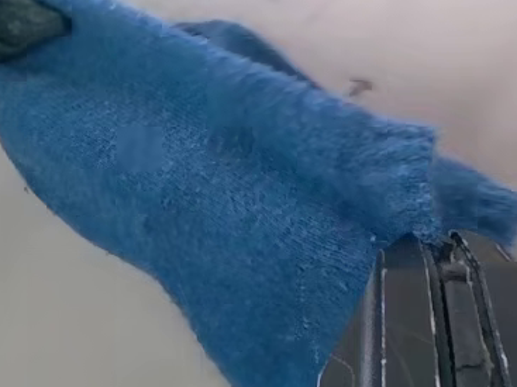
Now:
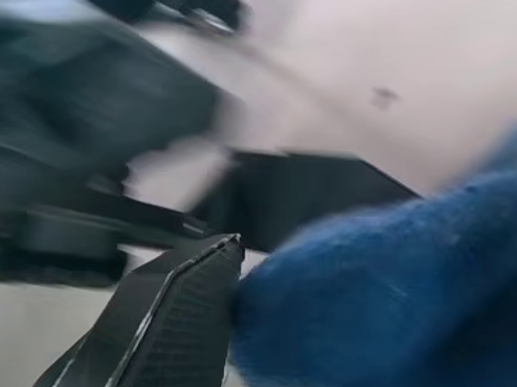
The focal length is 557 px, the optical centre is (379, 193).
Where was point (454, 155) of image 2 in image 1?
hidden
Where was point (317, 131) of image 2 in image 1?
hidden
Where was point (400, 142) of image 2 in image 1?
hidden
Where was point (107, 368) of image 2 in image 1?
on the gripper
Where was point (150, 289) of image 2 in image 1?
on the gripper
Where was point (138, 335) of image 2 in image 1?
on the gripper
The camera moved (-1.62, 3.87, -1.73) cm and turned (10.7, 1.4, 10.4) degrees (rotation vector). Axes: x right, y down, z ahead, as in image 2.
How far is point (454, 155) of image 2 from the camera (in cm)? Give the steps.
Same point in image 1: hidden, so can't triangulate
Estimated depth: about 17.3 cm
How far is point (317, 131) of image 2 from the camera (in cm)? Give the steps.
Same point in image 1: hidden, so can't triangulate
Estimated depth: about 19.8 cm
